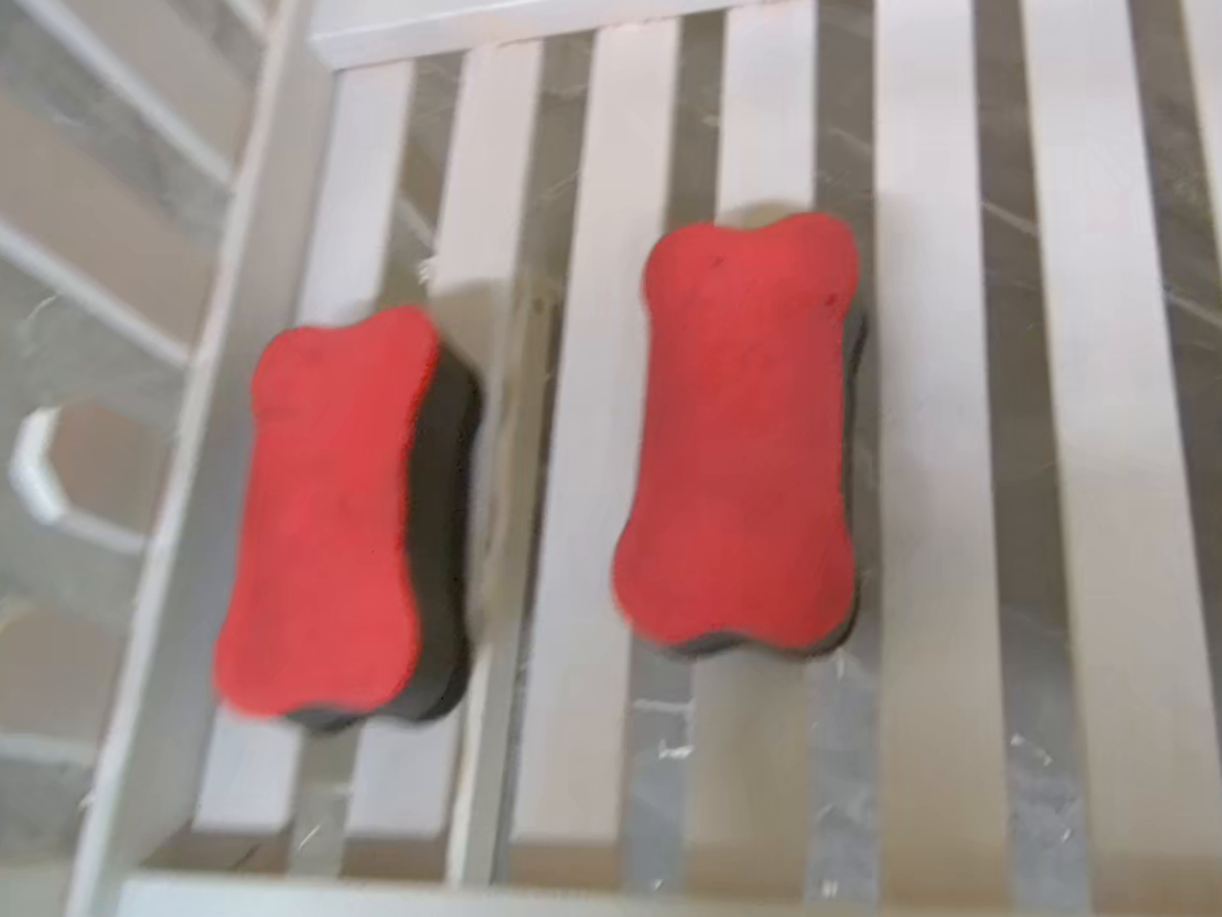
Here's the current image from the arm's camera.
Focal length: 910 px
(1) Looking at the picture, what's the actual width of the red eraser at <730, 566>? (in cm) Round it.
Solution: approximately 3 cm
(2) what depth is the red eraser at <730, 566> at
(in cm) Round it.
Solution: approximately 14 cm
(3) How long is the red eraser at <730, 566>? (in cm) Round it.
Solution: approximately 7 cm
